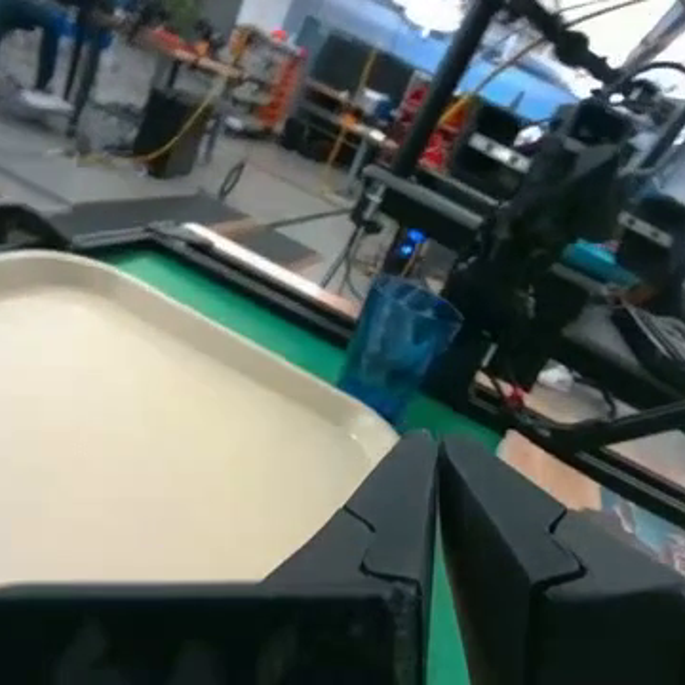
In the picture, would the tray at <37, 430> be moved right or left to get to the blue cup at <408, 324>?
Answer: right
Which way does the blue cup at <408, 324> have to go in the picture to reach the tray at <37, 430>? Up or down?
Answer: down
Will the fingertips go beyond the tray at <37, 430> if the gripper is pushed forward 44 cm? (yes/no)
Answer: yes
